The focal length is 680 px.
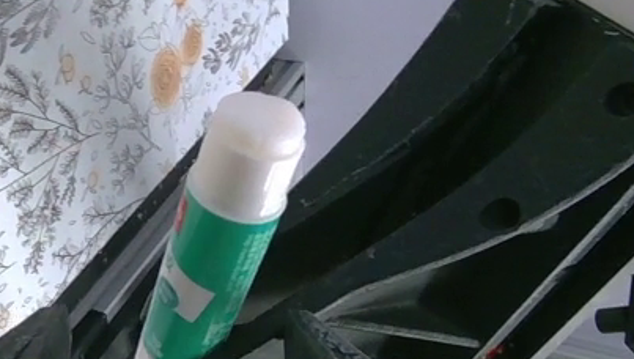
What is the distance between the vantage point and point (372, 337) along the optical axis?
0.595 feet

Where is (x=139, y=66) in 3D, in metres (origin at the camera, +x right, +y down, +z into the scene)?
(-0.107, -0.068, 0.401)

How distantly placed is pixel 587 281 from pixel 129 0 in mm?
291

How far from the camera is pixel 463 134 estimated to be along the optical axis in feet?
0.612

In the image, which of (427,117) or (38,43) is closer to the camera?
(427,117)

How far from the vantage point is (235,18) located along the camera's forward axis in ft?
1.725

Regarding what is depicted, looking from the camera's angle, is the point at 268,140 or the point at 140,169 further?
the point at 140,169

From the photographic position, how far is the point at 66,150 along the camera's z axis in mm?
341

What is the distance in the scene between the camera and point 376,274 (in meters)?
0.156

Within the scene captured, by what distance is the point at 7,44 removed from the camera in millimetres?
286

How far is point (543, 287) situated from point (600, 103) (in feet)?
0.155

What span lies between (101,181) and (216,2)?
0.579 feet

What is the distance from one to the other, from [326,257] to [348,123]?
56.3cm

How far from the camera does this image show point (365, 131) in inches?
7.09

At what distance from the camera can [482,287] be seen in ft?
0.600

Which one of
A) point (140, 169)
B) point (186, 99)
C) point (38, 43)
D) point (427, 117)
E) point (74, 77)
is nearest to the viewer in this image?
point (427, 117)

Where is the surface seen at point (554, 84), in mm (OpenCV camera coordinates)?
(55, -22, 179)

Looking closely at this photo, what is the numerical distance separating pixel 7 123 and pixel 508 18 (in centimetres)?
21.9

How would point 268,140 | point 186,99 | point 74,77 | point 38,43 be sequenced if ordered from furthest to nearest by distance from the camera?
1. point 186,99
2. point 74,77
3. point 38,43
4. point 268,140

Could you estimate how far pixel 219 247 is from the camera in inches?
5.02

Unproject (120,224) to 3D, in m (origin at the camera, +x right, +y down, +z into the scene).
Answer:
(-0.122, 0.027, 0.405)

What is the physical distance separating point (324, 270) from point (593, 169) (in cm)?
6.8

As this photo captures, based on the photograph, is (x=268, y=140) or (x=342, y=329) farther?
(x=342, y=329)
